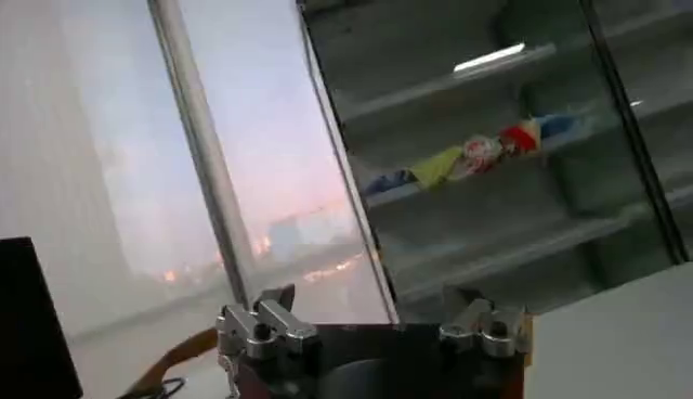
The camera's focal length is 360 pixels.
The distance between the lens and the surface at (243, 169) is 1.88 metres.
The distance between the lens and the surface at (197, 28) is 1.94 metres.
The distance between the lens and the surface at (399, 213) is 1.63 metres.
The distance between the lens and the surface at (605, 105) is 1.25 metres.
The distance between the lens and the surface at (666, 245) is 1.21 metres.
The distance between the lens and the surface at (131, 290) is 1.85 metres.
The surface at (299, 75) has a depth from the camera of 1.92 metres.
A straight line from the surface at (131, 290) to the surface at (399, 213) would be 1.44 metres long.
